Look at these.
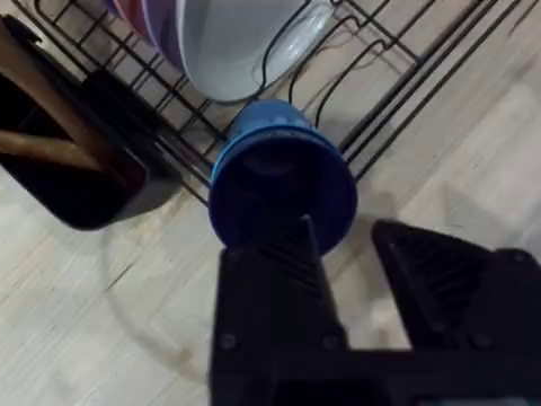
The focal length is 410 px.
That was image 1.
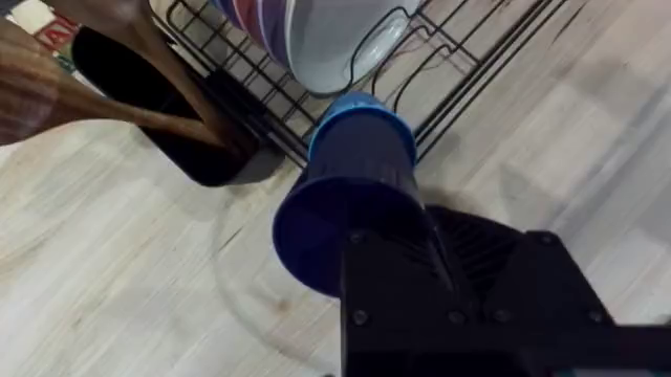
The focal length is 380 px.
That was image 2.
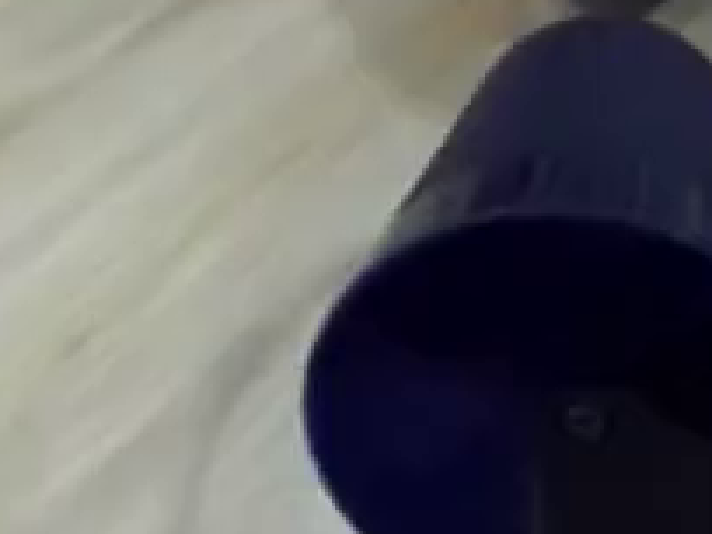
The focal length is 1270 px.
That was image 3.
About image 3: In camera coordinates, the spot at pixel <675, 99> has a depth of 194 millimeters.
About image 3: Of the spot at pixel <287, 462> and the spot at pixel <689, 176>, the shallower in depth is the spot at pixel <689, 176>.
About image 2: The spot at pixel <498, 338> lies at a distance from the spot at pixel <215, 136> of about 249 millimeters.
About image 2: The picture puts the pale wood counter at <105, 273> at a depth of 382 millimeters.
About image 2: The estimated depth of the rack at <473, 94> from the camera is 381 millimeters.
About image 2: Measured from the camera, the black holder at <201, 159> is 295 millimeters away.
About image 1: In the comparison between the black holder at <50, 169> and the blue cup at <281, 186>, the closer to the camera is the black holder.
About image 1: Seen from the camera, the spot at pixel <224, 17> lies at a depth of 263 millimeters.
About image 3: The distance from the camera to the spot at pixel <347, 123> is 489 millimeters.
